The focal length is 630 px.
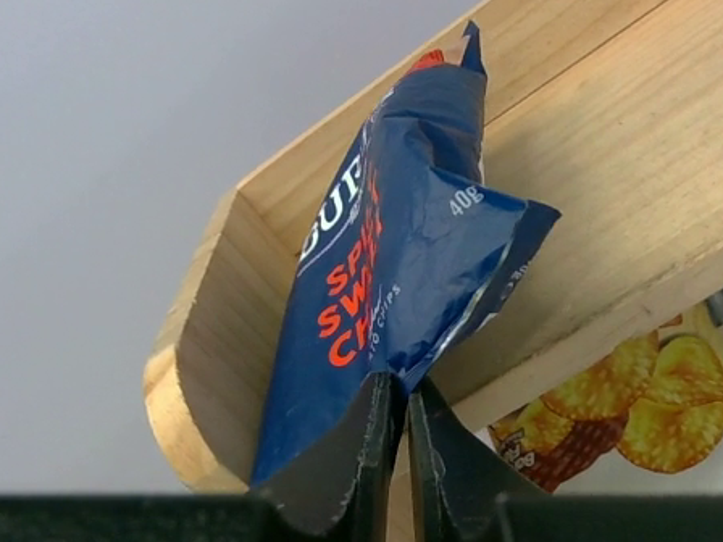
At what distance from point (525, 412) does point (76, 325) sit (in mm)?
313

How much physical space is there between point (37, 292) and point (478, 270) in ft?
1.305

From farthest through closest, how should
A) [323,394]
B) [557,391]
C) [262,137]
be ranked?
[262,137], [557,391], [323,394]

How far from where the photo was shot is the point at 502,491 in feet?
0.258

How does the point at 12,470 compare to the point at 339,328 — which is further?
the point at 12,470

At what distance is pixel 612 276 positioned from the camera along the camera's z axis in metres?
0.180

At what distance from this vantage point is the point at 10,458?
0.446 m

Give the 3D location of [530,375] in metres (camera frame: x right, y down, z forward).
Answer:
(0.049, 0.030, 0.178)

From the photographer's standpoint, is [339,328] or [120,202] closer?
[339,328]

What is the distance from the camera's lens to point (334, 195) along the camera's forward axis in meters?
0.245

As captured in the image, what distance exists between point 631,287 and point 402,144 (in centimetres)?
7.5

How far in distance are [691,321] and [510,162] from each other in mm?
143

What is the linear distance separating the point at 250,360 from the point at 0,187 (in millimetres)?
278

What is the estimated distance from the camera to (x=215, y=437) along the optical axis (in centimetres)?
19.4

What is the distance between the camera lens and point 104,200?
1.478 ft

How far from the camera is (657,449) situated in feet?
0.916

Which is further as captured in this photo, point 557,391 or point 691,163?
point 557,391

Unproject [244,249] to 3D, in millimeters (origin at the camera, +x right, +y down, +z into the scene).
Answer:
(-55, -10, 303)

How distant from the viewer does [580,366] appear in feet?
0.582

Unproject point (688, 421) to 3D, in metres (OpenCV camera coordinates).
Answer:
(0.152, 0.070, 0.279)

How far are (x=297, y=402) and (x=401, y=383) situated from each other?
0.069 meters

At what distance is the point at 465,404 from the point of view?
0.181m

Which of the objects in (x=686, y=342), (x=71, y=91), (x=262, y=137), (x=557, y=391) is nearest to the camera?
(x=686, y=342)
